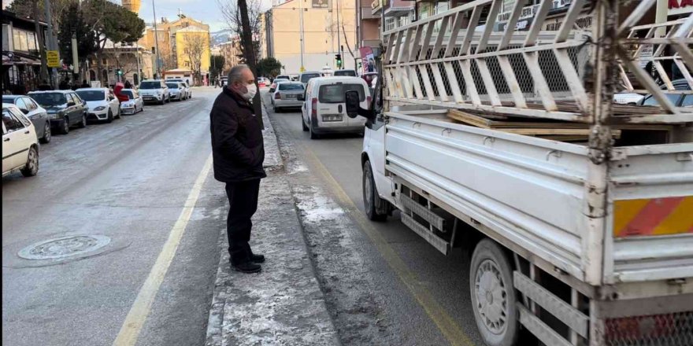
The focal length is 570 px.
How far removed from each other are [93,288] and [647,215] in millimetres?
4549

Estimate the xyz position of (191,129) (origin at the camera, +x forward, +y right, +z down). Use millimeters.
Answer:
(21312, -5742, -1622)

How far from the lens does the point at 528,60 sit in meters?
3.38

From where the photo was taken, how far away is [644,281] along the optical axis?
102 inches

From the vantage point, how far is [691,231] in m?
2.59

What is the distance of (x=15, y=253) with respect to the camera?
6.22 meters

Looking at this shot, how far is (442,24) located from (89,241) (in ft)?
15.7

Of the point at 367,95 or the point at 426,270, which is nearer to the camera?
the point at 426,270

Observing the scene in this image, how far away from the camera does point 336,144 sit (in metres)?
16.0

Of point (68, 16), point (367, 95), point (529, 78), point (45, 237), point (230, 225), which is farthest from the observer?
point (68, 16)

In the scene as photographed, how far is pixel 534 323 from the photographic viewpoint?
3158 mm

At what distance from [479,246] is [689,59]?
1689 millimetres

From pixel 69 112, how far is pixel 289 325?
64.5ft

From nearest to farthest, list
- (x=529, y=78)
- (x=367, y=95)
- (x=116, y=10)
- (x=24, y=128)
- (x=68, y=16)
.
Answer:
(x=529, y=78) < (x=24, y=128) < (x=367, y=95) < (x=68, y=16) < (x=116, y=10)

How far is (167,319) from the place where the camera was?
14.6 feet

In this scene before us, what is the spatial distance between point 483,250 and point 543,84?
121 centimetres

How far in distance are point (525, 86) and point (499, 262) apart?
64.1 inches

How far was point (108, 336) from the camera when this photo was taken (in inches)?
165

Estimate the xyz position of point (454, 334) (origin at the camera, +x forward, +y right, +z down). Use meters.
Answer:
(4.11, 0.77, 1.16)

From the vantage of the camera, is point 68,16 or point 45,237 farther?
point 68,16

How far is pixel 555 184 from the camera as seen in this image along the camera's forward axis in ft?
9.14

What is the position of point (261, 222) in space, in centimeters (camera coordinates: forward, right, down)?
(686, -101, 60)

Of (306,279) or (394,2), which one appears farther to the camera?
(394,2)
